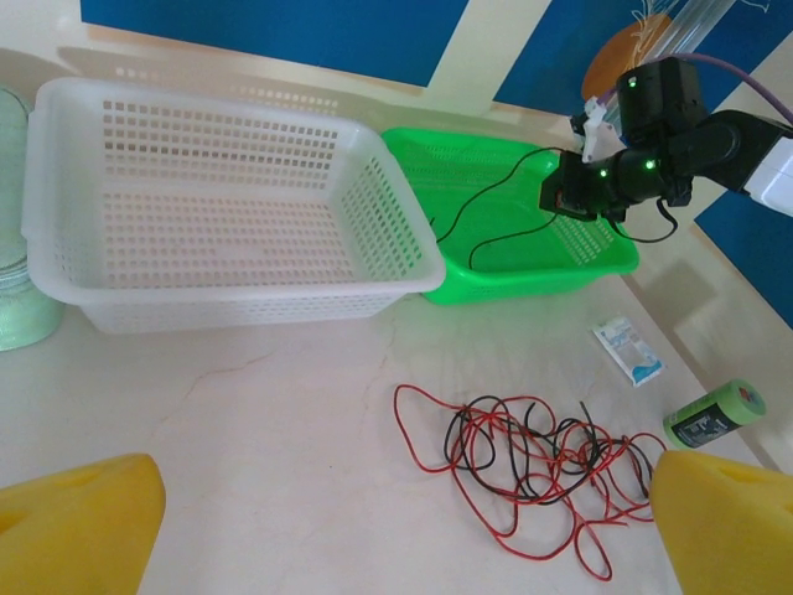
**Compare the depth of the small packet and the green basket. Which is farther? Tell me briefly.**
The small packet.

**How much length does the green tape roll have, in centimetres? Tell me briefly.**
Roughly 11.7 cm.

